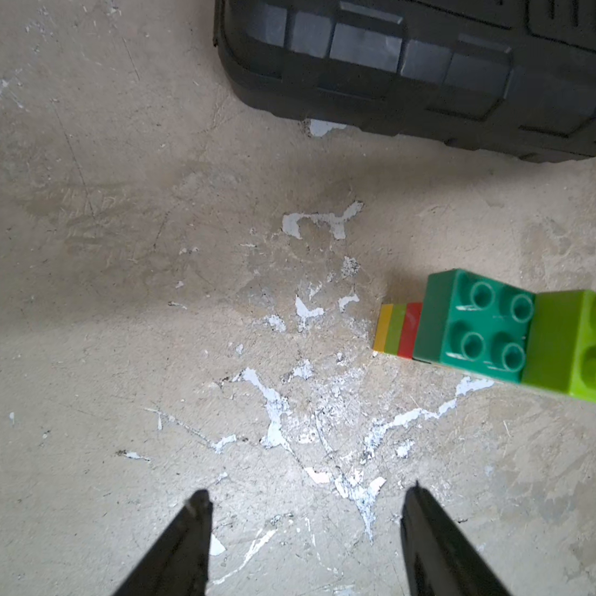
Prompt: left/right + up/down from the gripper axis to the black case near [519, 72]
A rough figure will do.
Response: Right: 11 cm / up: 11 cm.

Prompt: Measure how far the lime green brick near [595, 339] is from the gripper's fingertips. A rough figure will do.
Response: 10 cm.

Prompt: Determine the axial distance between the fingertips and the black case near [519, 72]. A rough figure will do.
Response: 17 cm.

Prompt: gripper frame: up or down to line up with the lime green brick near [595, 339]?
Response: Up.

